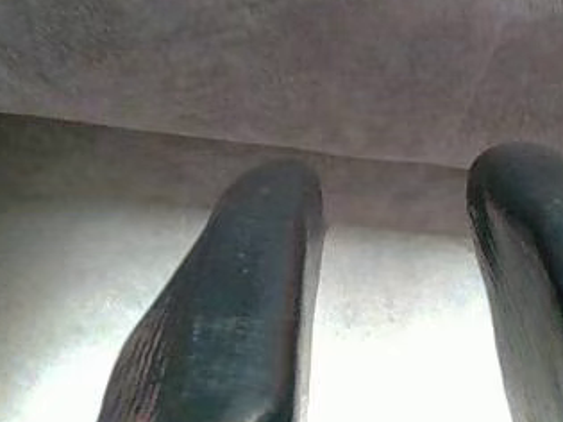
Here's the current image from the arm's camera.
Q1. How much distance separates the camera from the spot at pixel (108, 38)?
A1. 0.33 meters.

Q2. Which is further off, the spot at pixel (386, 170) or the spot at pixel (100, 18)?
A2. The spot at pixel (386, 170).

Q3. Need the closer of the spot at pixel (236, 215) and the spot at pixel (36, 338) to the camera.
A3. The spot at pixel (236, 215).

